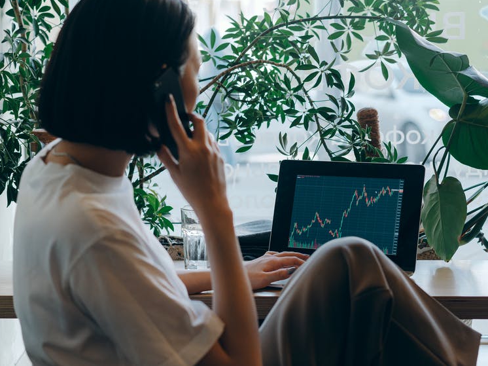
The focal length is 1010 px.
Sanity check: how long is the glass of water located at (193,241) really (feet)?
0.4ft.
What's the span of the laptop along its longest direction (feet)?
0.9ft.
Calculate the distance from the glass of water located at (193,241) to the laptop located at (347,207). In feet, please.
1.0ft.
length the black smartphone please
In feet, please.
0.4ft.
